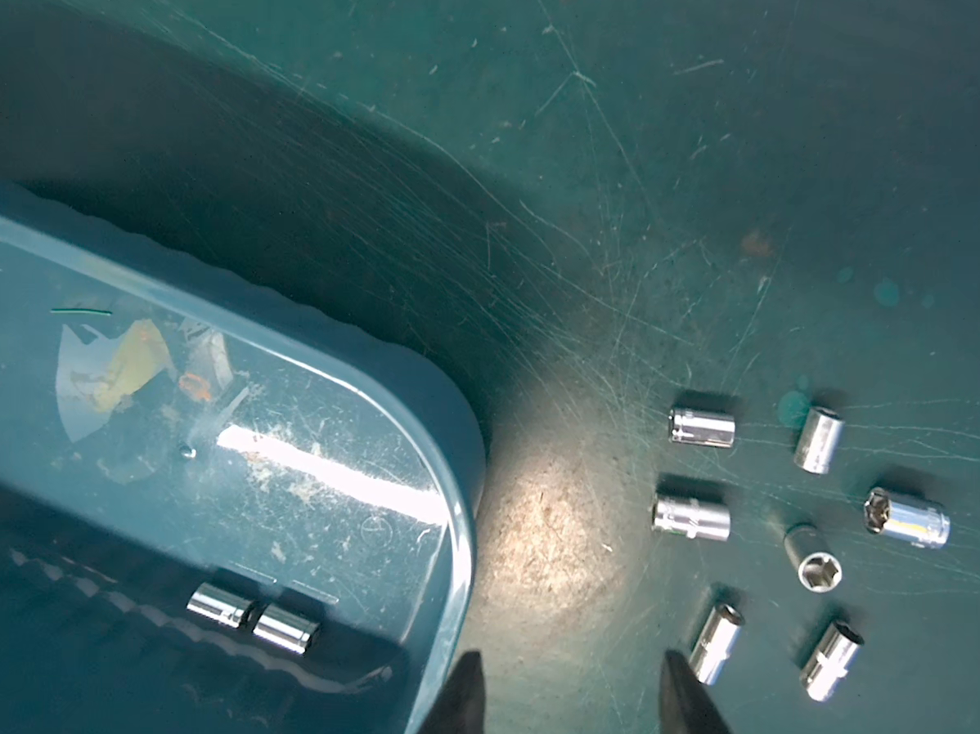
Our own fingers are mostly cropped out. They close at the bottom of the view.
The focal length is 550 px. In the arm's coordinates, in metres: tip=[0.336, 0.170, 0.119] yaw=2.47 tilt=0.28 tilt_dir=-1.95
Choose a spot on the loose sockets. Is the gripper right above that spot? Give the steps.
Loose sockets: at (690, 516)
Where the gripper would land: (595, 477)
Gap right in the picture ≈ 0.034 m
Gap up in the picture ≈ -0.009 m
Picture right, in the arm's axes = (cos(yaw), sin(yaw)) = (cos(2.47), sin(2.47)) = (-0.783, 0.622)
Picture up, in the arm's axes = (-sin(yaw), cos(yaw)) = (-0.622, -0.783)
Move = gap right × picture right + gap up × picture up = 0.034 × (-0.783, 0.622) + (-0.009) × (-0.622, -0.783) = (-0.021, 0.028) m
Target = tip + move = (0.336, 0.170) + (-0.021, 0.028) = (0.315, 0.198) m
Length of the move = √((-0.021)² + 0.028²) = 0.035 m
Lined up (within 0.02 m)? 0.035 ≥ 0.02, so no
